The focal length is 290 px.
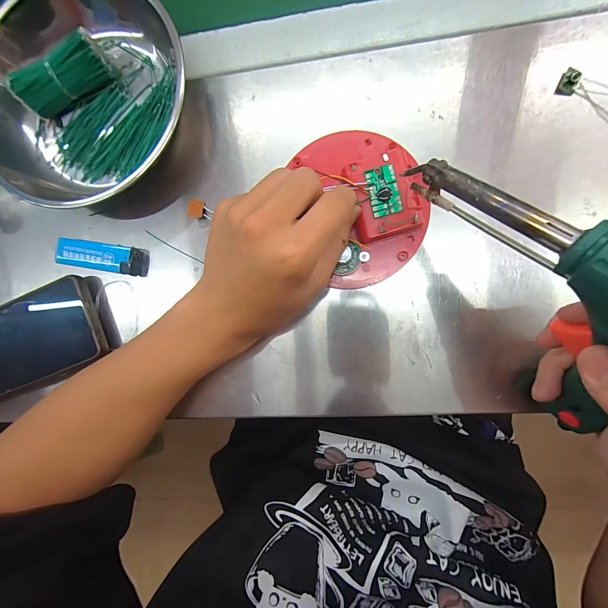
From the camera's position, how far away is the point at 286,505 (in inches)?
9.19

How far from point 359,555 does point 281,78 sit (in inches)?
16.17

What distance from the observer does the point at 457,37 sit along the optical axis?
23.5cm

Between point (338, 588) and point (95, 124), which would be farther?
point (95, 124)

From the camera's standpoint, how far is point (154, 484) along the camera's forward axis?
42.08 inches

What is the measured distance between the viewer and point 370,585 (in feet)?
0.753

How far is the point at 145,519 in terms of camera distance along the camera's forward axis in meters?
1.051

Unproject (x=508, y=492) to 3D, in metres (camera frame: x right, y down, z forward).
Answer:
(0.218, 0.201, 0.309)

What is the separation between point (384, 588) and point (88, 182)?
0.427 m

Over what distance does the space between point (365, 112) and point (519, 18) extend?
135 millimetres

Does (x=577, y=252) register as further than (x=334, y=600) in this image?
No

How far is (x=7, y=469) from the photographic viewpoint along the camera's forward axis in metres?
0.207

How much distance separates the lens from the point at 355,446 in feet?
0.936

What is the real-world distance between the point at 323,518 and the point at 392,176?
274mm

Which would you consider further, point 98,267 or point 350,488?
point 350,488

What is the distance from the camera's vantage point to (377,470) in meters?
0.283

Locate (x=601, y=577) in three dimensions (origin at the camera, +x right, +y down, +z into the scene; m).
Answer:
(0.244, 0.224, 0.235)

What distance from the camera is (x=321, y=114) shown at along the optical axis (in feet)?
0.802

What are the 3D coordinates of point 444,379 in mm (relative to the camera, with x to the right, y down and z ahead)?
(159, 86, 330)

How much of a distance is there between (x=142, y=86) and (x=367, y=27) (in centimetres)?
19.8

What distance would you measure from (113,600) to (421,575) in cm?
24.4

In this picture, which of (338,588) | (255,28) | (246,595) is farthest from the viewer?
(255,28)

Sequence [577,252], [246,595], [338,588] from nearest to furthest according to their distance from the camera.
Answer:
[577,252]
[246,595]
[338,588]
